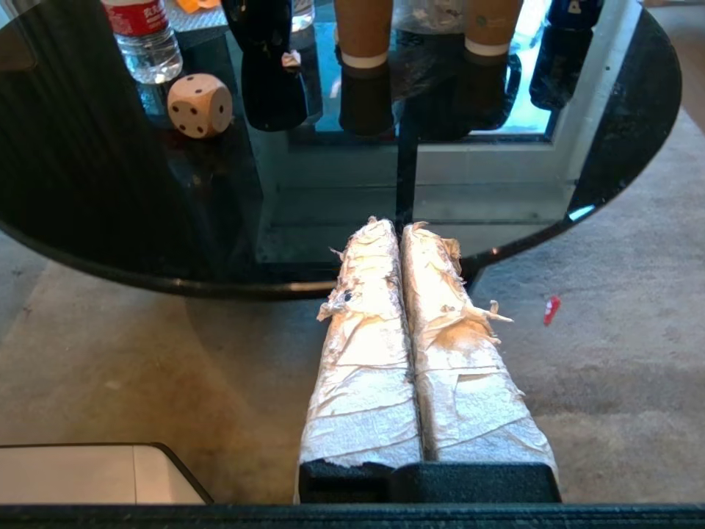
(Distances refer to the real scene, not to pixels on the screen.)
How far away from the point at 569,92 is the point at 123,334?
81.1cm

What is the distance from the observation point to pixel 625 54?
0.59 meters

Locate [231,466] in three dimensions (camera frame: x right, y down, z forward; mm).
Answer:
(-181, 301, 701)

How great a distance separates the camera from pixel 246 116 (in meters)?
0.53

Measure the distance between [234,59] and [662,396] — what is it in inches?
32.05

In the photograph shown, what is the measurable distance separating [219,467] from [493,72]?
66.7 cm

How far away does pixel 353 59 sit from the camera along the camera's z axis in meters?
0.58

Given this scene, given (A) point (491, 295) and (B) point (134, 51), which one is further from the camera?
(A) point (491, 295)

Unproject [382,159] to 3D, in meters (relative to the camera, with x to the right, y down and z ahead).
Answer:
(0.030, -0.107, 0.477)

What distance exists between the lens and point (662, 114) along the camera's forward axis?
50.6 centimetres

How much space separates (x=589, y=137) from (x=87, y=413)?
0.82 metres

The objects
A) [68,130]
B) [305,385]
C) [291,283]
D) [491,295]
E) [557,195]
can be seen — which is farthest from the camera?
[491,295]

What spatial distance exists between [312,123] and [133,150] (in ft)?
0.63

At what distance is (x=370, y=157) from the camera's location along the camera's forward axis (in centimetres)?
48.0

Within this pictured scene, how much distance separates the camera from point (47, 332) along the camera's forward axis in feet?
2.85

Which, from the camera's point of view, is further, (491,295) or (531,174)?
(491,295)

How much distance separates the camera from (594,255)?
3.043 feet

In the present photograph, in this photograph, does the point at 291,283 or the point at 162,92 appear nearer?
the point at 291,283

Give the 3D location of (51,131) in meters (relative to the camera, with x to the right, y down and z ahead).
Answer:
(-0.337, -0.149, 0.526)

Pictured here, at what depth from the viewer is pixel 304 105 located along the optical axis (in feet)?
1.79

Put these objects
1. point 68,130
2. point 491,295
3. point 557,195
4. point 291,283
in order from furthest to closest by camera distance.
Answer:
point 491,295 > point 68,130 > point 557,195 > point 291,283

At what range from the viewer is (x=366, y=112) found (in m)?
0.53

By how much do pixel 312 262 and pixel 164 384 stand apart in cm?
53.3
